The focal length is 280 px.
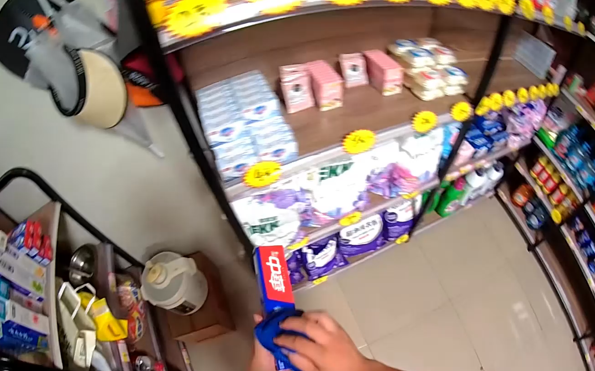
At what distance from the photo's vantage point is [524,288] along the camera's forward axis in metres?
1.524

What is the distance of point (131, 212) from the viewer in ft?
3.719

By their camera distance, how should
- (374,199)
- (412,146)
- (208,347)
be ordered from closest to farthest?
1. (412,146)
2. (374,199)
3. (208,347)

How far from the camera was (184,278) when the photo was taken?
1152mm

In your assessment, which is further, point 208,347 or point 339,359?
point 208,347

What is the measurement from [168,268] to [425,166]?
1.197 metres

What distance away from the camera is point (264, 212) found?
0.872 m

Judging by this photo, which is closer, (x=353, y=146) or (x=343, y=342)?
(x=343, y=342)

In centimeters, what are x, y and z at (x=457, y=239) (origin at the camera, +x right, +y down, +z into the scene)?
(111.8, 35.7, 170.3)

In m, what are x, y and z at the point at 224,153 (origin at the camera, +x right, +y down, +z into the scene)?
(-0.180, -0.081, 0.669)

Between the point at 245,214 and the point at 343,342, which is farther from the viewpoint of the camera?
the point at 245,214

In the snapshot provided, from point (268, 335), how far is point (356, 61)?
0.832 metres

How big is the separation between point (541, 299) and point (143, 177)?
9.183 feet

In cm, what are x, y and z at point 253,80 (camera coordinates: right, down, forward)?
(-12.9, -30.6, 76.8)

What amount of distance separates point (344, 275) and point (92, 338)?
54.36 inches

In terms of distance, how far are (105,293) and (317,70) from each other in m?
1.168

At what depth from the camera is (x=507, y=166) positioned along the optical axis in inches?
62.47

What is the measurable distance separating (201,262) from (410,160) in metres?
1.162

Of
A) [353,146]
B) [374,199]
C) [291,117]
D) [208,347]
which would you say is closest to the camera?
[353,146]

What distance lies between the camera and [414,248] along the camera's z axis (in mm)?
1648

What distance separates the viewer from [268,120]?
2.408ft

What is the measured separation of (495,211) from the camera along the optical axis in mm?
1815

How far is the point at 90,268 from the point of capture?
1001 mm
